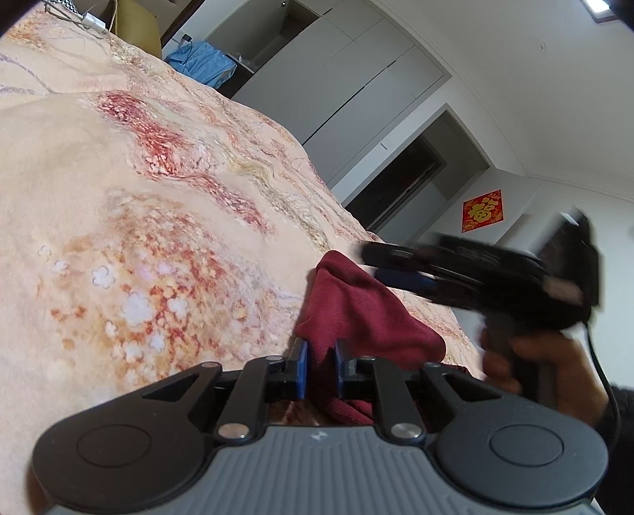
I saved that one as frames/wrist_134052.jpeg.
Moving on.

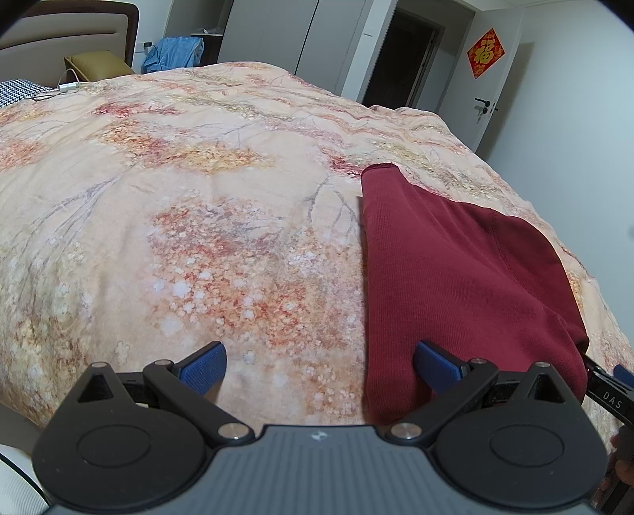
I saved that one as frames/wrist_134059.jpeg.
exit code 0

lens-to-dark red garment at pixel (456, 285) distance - 195 millimeters
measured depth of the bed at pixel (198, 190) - 263 millimeters
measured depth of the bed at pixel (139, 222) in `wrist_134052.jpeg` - 117 millimeters
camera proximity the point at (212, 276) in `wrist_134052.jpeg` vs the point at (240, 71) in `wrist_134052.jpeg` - The point at (212, 276) in `wrist_134052.jpeg`
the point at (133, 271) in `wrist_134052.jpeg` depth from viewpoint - 94 millimeters
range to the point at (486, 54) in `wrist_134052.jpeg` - 1772 millimeters
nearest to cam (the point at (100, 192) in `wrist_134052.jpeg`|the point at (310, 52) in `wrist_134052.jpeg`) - The point at (100, 192) in `wrist_134052.jpeg`
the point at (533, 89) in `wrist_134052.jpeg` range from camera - 1658 millimeters
